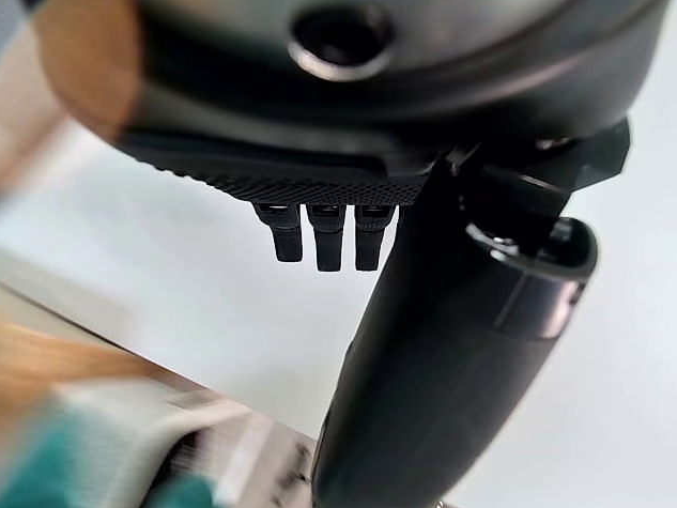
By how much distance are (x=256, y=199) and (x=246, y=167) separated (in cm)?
2.4

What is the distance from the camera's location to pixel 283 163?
6.0cm

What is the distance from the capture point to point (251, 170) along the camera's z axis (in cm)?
6.5

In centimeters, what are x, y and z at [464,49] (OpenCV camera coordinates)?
(1.7, -2.7, 4.3)

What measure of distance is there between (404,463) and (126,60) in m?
0.085

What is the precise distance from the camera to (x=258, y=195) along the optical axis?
82 millimetres

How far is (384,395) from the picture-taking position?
0.200 feet

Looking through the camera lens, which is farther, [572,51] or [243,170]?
[243,170]

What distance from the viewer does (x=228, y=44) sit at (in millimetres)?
45

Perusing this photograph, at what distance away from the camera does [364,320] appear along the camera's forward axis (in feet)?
0.233

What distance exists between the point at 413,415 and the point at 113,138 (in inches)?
2.91

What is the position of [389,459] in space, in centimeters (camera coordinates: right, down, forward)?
(1.1, 4.3, 6.5)

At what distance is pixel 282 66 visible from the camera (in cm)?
4.7

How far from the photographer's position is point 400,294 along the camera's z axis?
5.8 cm

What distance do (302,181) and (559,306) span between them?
53mm

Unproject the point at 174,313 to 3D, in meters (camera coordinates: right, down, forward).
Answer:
(-0.207, 0.076, 0.419)

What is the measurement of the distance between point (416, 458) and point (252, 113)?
0.070 metres

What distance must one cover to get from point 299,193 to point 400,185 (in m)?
0.025

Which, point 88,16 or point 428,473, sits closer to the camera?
point 88,16

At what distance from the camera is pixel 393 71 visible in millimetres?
46

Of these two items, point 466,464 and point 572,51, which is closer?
point 572,51
